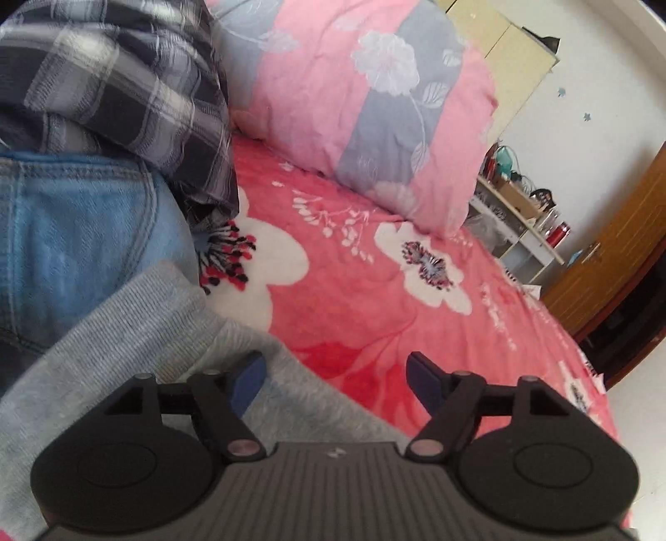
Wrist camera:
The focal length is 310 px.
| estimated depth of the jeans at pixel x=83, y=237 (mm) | 106 |
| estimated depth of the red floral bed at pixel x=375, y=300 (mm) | 366 |
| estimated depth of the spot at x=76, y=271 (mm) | 106 |
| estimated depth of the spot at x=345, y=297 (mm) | 338 |
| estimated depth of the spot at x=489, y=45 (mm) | 1270 |
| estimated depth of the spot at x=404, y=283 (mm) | 441 |
